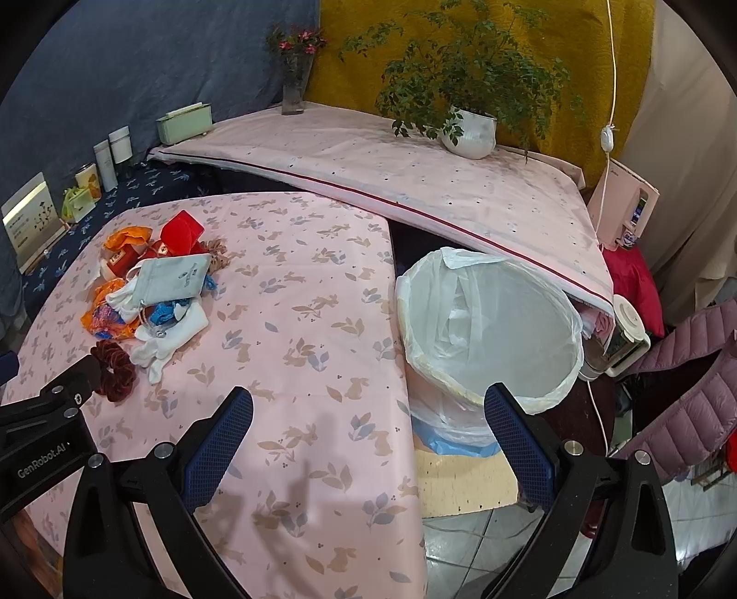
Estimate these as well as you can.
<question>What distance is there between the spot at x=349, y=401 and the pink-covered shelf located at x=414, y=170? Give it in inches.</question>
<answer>around 19.8 inches</answer>
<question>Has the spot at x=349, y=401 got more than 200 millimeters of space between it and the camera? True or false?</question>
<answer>true</answer>
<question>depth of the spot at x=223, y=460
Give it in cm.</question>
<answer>around 7.8 centimeters</answer>
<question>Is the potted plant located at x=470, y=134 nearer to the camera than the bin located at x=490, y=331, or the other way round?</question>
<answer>the bin</answer>
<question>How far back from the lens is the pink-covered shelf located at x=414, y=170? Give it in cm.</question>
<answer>around 55.5 centimeters</answer>
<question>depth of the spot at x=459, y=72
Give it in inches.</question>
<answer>around 21.0 inches</answer>
